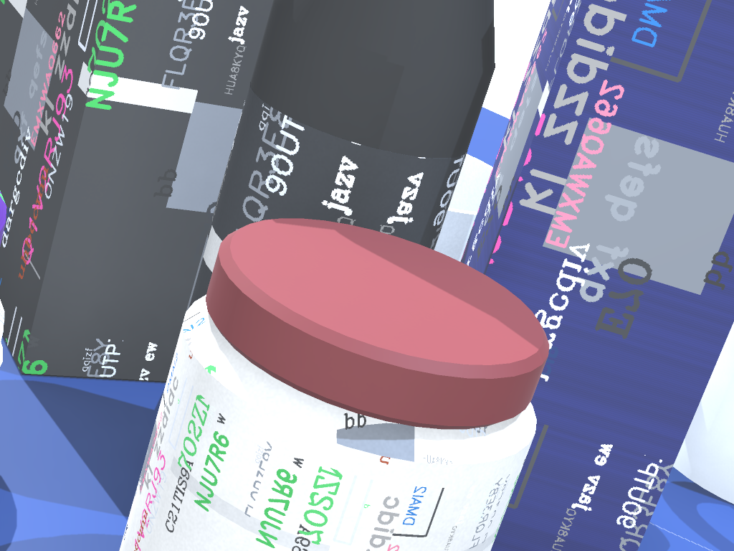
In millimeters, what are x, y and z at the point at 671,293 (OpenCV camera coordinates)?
(81, 5, 385)

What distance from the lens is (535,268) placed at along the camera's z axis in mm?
385

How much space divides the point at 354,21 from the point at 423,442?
112 mm

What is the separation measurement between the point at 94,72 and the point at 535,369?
0.17 meters

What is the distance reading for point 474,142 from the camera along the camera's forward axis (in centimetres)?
89.6

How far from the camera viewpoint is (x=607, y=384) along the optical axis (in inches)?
15.55

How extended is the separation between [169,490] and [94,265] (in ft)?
0.47

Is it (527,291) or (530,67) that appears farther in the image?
(530,67)

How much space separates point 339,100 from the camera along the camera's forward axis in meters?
0.35

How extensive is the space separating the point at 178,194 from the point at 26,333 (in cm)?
6.3

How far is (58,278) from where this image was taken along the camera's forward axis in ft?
1.42

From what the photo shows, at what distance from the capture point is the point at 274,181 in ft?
1.20

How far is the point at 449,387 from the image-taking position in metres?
0.29

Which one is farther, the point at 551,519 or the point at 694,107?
the point at 551,519

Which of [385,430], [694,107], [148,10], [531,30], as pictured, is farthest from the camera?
[531,30]

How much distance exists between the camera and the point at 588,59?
0.37 metres

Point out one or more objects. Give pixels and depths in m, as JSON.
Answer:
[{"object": "jar", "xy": [340, 400], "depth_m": 0.286}]

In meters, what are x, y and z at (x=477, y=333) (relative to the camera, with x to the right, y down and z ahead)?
(0.023, 0.012, 0.307)
